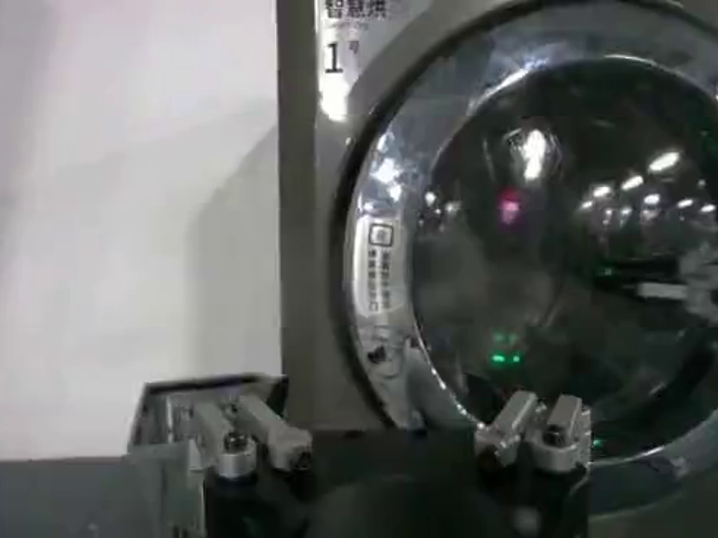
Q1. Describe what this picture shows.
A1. A gripper with metal jaws is in front of a grey machine with a round, reflective glass door, next to a plain white surface.

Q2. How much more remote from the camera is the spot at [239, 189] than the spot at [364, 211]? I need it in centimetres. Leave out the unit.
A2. 77.9

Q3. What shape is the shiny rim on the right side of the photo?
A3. The shiny rim is circular.

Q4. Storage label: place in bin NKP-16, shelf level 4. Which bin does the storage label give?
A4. The label gives bin NKP-16.

